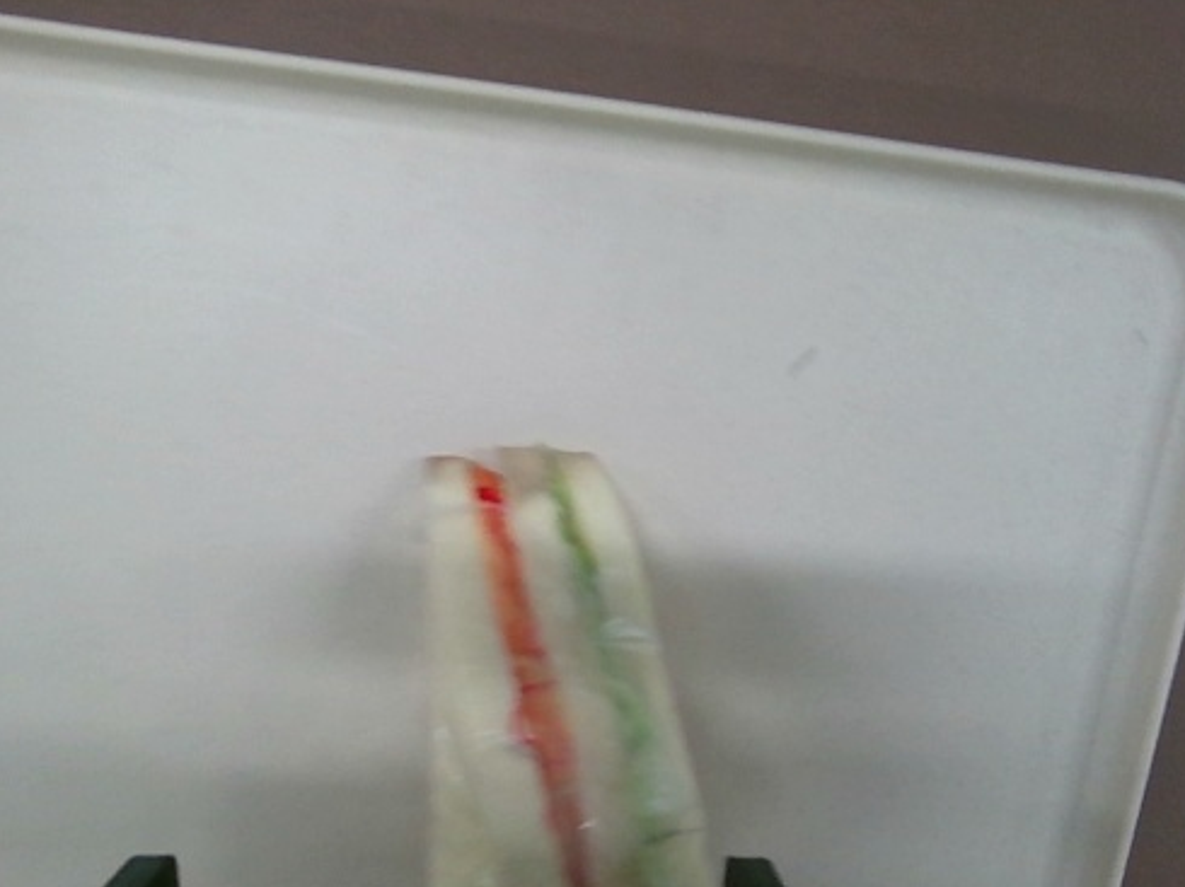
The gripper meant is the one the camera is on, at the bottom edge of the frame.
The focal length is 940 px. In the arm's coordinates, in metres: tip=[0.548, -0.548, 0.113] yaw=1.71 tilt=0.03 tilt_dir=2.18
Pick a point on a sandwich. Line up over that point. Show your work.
Sandwich: pixel (559, 777)
Where the gripper would land: (466, 776)
Error right in the image ≈ 0.020 m
Error up in the image ≈ 0.001 m
Image right, in the arm's axes = (cos(yaw), sin(yaw)) = (cos(1.71), sin(1.71)) = (-0.139, 0.990)
Image up, in the arm's axes = (-sin(yaw), cos(yaw)) = (-0.990, -0.139)
Move = error right * image right + error up * image up = 0.020 * (-0.139, 0.990) + 0.001 * (-0.990, -0.139) = (-0.004, 0.020) m
Target = tip + move = (0.548, -0.548) + (-0.004, 0.020) = (0.544, -0.528) m
Distance to move = sqrt((-0.004)^2 + 0.020^2) = 0.02040 m
Already lined up (within 0.02 m)? 0.02040 >= 0.02, so no
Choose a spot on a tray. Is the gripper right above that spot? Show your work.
Tray: pixel (64, 414)
Where the gripper would land: (466, 776)
Error right in the image ≈ -0.106 m
Error up in the image ≈ 0.081 m
Image right, in the arm's axes = (cos(yaw), sin(yaw)) = (cos(1.71), sin(1.71)) = (-0.139, 0.990)
Image up, in the arm's axes = (-sin(yaw), cos(yaw)) = (-0.990, -0.139)
Move = error right * image right + error up * image up = -0.106 * (-0.139, 0.990) + 0.081 * (-0.990, -0.139) = (-0.065, -0.116) m
Target = tip + move = (0.548, -0.548) + (-0.065, -0.116) = (0.483, -0.664) m
Distance to move = sqrt((-0.065)^2 + (-0.116)^2) = 0.133 m
Lined up (within 0.02 m)? 0.133 >= 0.02, so no
